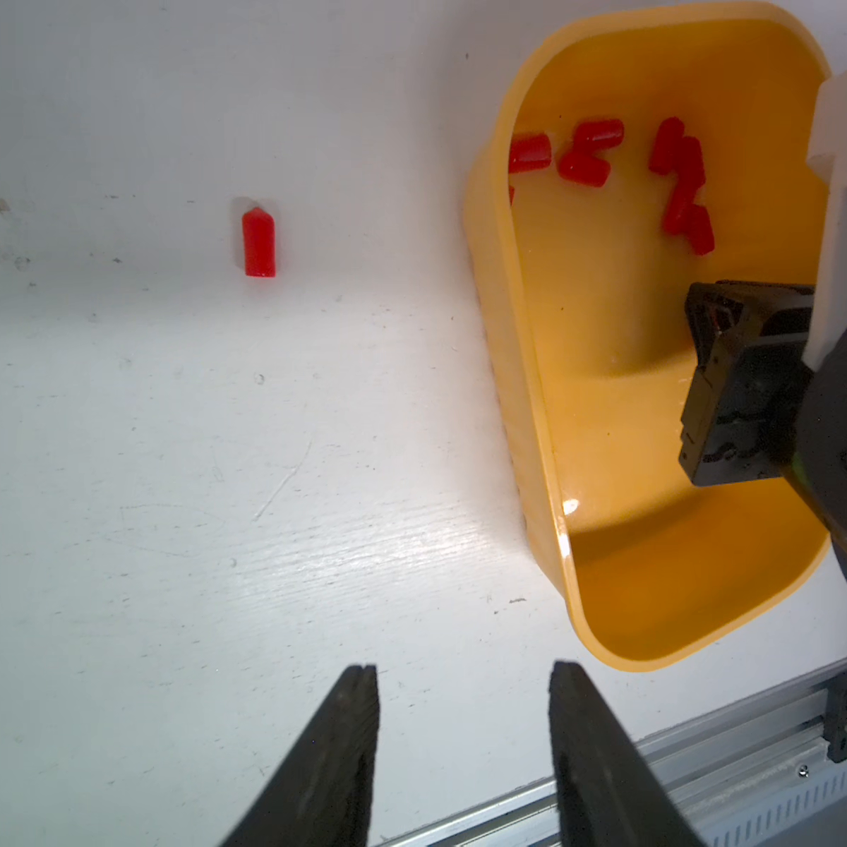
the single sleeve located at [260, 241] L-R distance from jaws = left: 0.08 meters
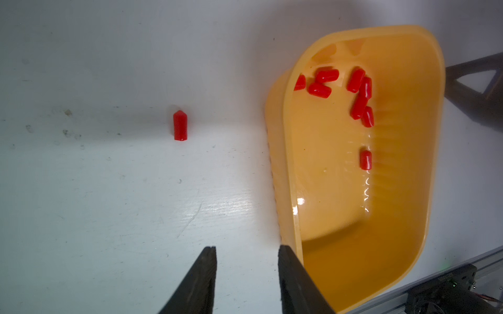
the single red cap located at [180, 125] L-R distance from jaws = left: 0.06 meters
